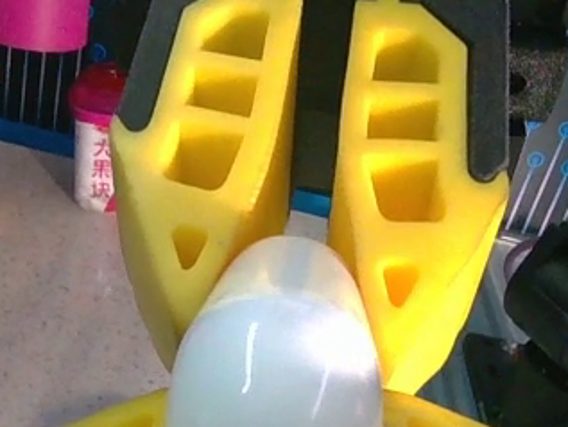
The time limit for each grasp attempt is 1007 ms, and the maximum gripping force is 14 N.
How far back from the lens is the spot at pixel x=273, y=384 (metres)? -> 0.062
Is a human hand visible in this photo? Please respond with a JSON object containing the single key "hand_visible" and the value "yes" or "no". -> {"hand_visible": "no"}
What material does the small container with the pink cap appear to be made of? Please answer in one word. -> Plastic
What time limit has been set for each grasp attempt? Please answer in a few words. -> 1007 ms per attempt
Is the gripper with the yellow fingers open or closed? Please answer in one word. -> Open
